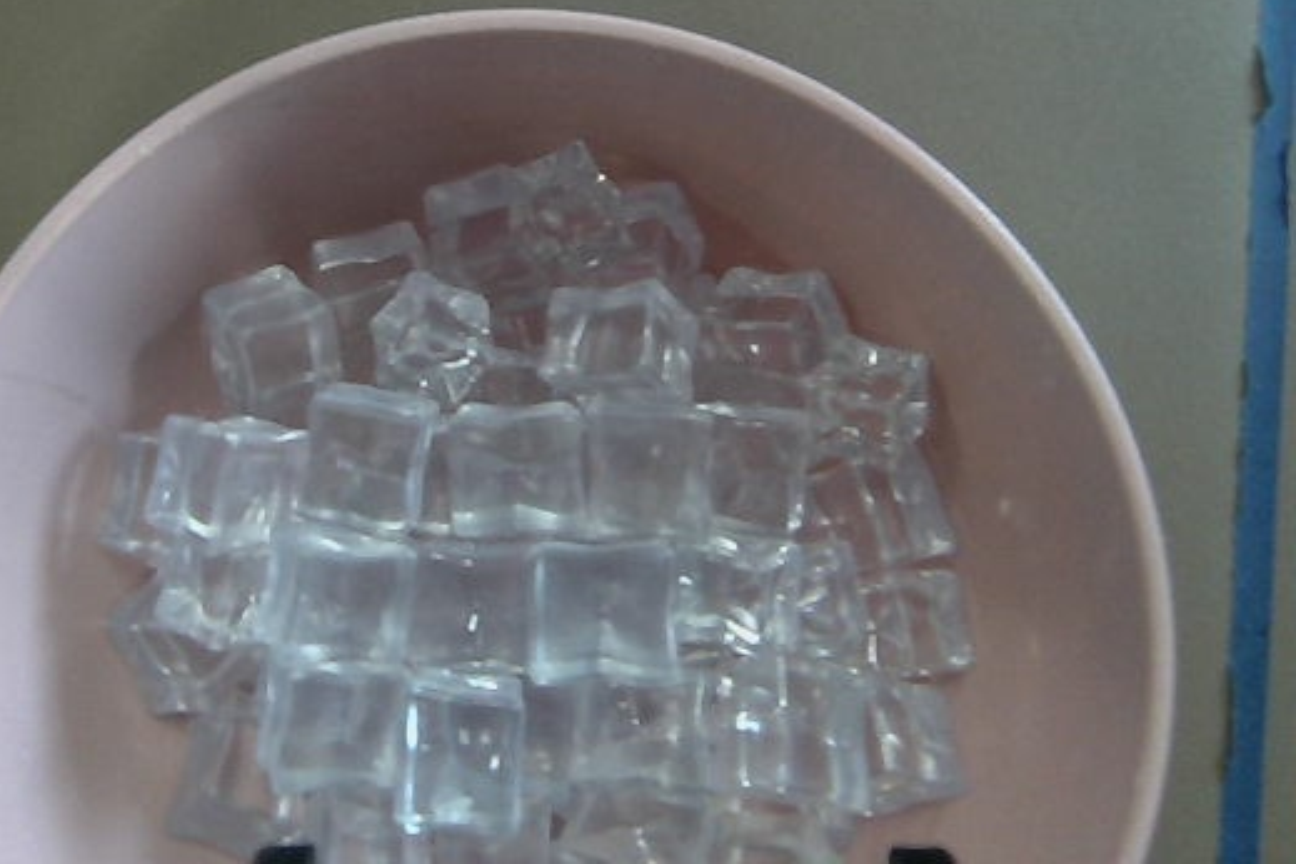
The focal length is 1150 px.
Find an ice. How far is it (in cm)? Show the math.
Pixel: (273, 328)
Opposite edges: (261, 270), (287, 425)
Span in pixels = √((287 - 261)² + (425 - 270)²) = 157 px
True span ≈ 3.3 cm
Depth = focal length × true span / span in pixels = 1150 × 3.3 / 157 = 24.2 cm
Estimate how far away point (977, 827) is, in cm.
20.7
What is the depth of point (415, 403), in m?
0.22
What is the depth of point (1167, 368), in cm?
28.0
